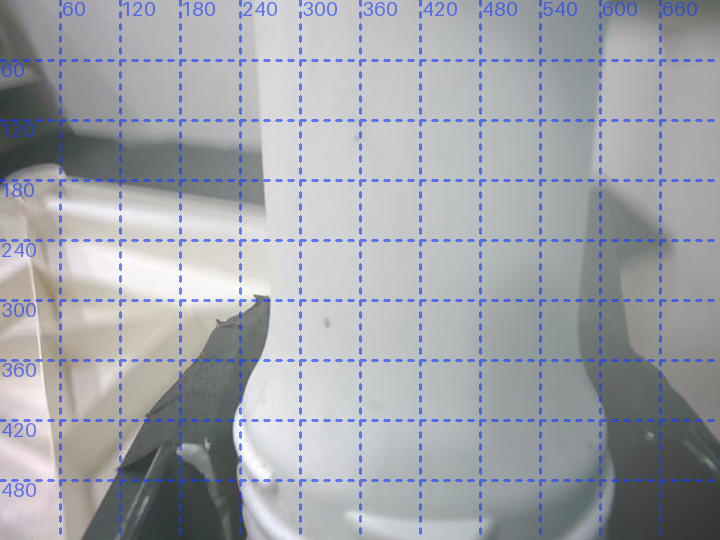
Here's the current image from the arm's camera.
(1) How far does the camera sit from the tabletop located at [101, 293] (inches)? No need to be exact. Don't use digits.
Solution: Thirteen inches
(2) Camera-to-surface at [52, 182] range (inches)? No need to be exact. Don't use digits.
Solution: Nineteen inches
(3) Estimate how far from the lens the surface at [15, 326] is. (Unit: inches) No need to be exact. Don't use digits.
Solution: Thirteen inches
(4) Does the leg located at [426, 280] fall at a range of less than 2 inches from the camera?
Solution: No
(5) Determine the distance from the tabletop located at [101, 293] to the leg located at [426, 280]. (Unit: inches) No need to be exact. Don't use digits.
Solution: Fourteen inches
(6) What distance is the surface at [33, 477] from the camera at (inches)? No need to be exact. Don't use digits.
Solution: Nine inches
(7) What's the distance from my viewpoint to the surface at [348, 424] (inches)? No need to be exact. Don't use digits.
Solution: Two inches
